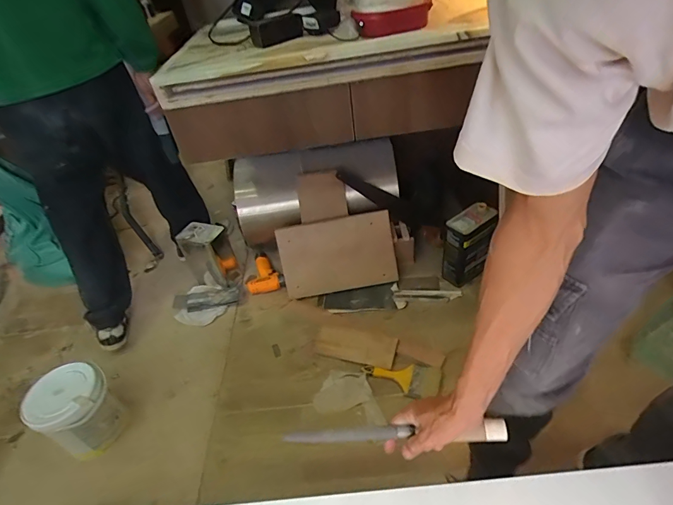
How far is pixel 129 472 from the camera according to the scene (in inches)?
39.91

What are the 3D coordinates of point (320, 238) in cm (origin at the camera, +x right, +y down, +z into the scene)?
(-5.7, -4.8, 136.4)

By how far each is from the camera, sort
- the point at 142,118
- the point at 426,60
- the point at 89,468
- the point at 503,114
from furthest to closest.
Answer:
the point at 142,118, the point at 89,468, the point at 426,60, the point at 503,114

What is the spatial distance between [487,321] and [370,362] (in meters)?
0.775

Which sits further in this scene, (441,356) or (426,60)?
(441,356)

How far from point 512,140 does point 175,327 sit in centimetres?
130.3

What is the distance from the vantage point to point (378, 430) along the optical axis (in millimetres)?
560

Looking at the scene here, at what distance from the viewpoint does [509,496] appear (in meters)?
0.487

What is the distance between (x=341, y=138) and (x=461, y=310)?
0.691m

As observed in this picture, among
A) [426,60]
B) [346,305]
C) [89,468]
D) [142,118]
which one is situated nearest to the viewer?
[426,60]

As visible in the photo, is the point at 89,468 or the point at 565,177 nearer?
the point at 565,177

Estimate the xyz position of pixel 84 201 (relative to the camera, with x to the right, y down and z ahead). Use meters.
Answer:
(-0.739, -0.151, 1.126)

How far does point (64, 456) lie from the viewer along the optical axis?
1021 mm

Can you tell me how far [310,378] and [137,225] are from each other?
1.121m

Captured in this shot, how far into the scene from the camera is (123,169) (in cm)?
123.8

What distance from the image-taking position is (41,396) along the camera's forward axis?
36.58 inches

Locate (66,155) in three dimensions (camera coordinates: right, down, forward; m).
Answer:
(-0.730, -0.262, 1.036)

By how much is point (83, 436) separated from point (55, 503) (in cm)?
14.7

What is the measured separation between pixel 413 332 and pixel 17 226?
1.560m

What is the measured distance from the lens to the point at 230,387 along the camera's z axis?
1.152 metres

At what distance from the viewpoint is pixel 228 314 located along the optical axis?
139.2 centimetres

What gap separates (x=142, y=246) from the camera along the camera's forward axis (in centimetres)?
166.0

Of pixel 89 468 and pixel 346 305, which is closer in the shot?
pixel 89 468
